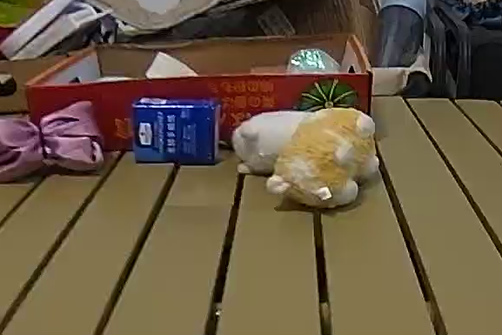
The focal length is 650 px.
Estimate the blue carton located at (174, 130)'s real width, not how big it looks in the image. about 7.7 cm
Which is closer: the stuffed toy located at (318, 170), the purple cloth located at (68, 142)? the stuffed toy
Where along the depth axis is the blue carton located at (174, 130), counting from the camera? about 55.5 cm
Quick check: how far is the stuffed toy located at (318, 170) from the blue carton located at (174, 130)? about 16.8 cm
